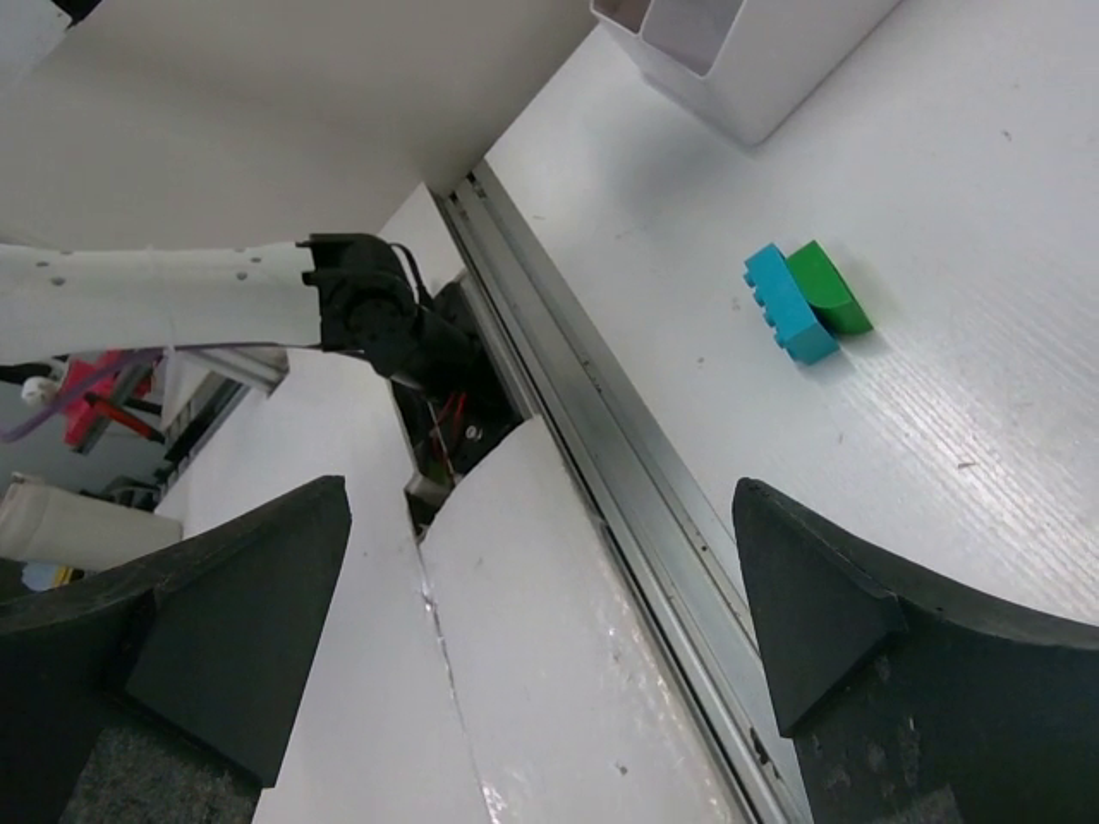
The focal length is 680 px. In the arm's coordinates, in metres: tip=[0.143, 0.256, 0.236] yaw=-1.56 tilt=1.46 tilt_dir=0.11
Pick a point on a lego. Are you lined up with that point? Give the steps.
Lego: at (807, 342)
Where the gripper would land if it went straight down: (874, 654)
Offset right in the image ≈ 0.009 m, after correcting for the viewing angle (in raw pixels, the point is left of the landing spot)
Offset up in the image ≈ 0.151 m
Image right, in the arm's axes = (cos(yaw), sin(yaw)) = (cos(-1.56), sin(-1.56)) = (0.011, -1.000)
Image up, in the arm's axes = (-sin(yaw), cos(yaw)) = (1.000, 0.011)
Move = offset right × image right + offset up × image up = 0.009 × (0.011, -1.000) + 0.151 × (1.000, 0.011) = (0.151, -0.007) m
New position = tip + move = (0.143, 0.256) + (0.151, -0.007) = (0.294, 0.249) m
Distance to move = √(0.151² + (-0.007)²) = 0.151 m
Lined up (within 0.02 m)? 0.151 ≥ 0.02, so no
